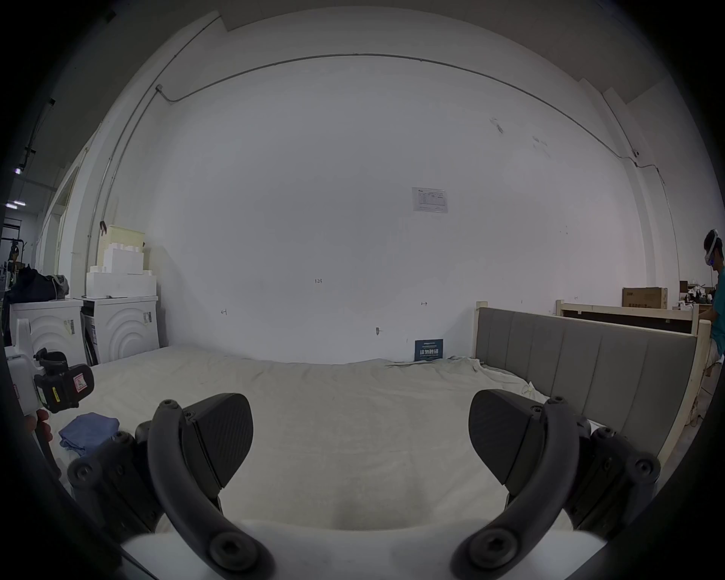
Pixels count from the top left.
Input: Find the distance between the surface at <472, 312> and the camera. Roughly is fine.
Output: about 1.23 m
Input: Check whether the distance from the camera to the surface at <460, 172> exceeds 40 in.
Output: yep
